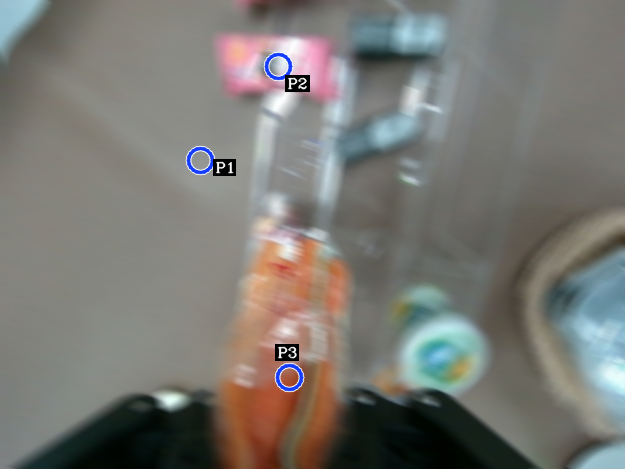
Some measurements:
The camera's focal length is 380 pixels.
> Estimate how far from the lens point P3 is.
That's 10.9 cm.
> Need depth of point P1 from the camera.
Estimated at 47.4 cm.
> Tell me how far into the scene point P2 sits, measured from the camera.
38.3 cm from the camera.
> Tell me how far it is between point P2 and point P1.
About 16.1 cm apart.
